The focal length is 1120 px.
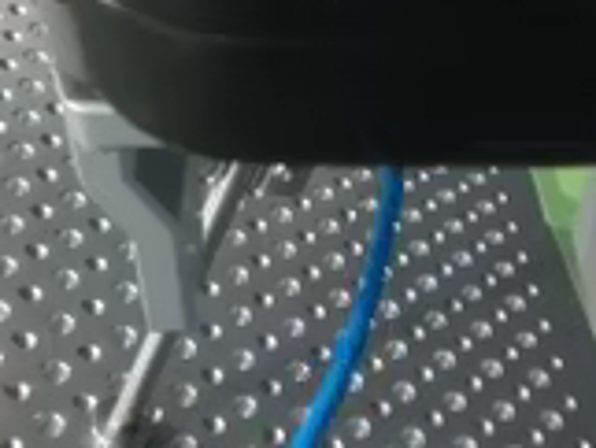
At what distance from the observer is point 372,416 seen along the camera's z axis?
14.65 inches

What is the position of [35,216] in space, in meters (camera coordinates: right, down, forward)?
(-0.089, -0.002, 0.383)

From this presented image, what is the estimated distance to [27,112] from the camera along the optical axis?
0.424m

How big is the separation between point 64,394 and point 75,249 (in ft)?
0.206

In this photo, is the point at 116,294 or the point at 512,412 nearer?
the point at 116,294

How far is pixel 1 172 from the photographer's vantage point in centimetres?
39.4

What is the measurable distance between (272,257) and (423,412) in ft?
0.264

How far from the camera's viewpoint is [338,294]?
416 mm

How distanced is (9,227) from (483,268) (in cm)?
19.2

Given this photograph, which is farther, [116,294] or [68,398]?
[116,294]

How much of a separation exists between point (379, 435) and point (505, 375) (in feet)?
0.228

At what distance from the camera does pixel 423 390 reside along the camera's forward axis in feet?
1.287

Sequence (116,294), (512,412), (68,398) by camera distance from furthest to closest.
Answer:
(512,412) > (116,294) > (68,398)

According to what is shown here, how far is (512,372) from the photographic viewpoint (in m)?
0.417

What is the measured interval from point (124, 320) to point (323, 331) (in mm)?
73

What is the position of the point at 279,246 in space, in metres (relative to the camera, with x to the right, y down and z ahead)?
(-0.007, 0.008, 0.423)

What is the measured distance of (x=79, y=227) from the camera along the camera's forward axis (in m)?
0.387

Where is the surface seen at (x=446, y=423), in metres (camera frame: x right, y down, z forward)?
(0.051, 0.069, 0.384)

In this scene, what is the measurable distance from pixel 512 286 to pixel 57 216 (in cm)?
18.6

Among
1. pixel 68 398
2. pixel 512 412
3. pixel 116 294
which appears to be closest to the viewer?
pixel 68 398

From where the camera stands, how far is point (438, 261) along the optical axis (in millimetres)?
451

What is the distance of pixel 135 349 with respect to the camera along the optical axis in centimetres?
35.5
